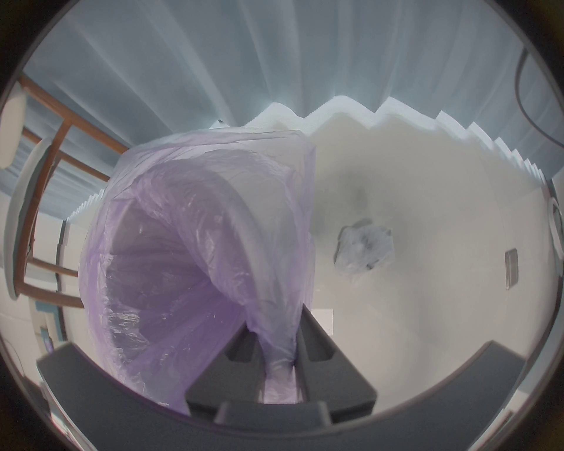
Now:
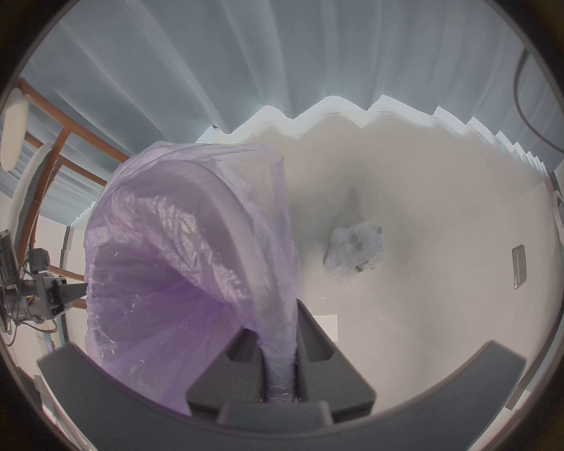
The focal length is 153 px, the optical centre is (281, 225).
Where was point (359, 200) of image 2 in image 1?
[367, 201]
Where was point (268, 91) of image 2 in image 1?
[279, 88]
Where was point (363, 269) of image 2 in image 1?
[373, 267]
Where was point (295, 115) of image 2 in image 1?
[306, 114]
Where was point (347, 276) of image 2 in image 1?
[357, 273]
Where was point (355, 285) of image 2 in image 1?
[362, 281]
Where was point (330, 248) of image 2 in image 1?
[341, 246]
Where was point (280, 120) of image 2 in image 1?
[289, 118]
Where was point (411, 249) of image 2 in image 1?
[413, 248]
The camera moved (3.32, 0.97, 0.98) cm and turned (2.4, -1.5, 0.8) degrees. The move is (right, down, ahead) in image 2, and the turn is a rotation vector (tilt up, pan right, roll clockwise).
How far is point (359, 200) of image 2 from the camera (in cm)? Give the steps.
Same point in image 1: (367, 201)
Lens distortion: too large to triangulate
Depth ≈ 29.4 cm
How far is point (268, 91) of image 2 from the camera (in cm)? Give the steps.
Same point in image 1: (279, 88)
Lens distortion: too large to triangulate
Depth ≈ 33.6 cm
